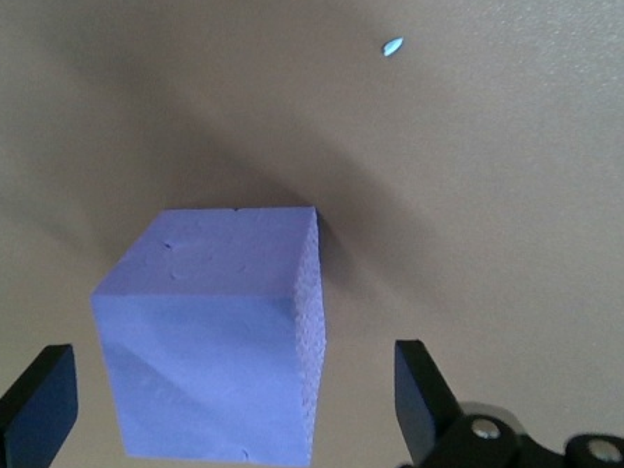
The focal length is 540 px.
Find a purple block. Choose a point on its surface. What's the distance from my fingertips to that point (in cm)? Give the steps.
Where the fingertips would meet: pixel (236, 351), depth ≈ 16.4 cm
Purple block: pixel (210, 309), depth ≈ 14.2 cm
Ahead = object depth − fingertip depth = 14.2 − 16.4 = -2.2 cm
Right of the fingertips ≈ -0.5 cm
Down from the fingertips ≈ -1.9 cm
Straight-line distance = √(ahead² + right² + down²) = √((-2.2)² + (-0.5)² + (-1.9)²) = 2.9 cm
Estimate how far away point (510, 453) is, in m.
0.10
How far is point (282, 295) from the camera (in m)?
0.14
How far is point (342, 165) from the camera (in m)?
0.19
